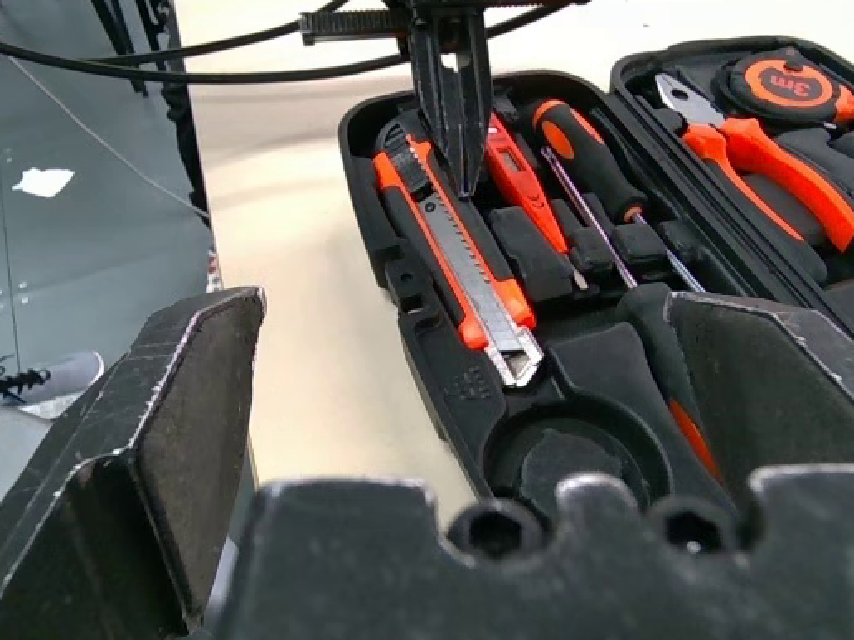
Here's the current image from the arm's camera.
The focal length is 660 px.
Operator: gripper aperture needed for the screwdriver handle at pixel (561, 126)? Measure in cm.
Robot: I'd say 2.1cm.
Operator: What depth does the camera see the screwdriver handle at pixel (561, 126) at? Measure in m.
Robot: 0.323m.
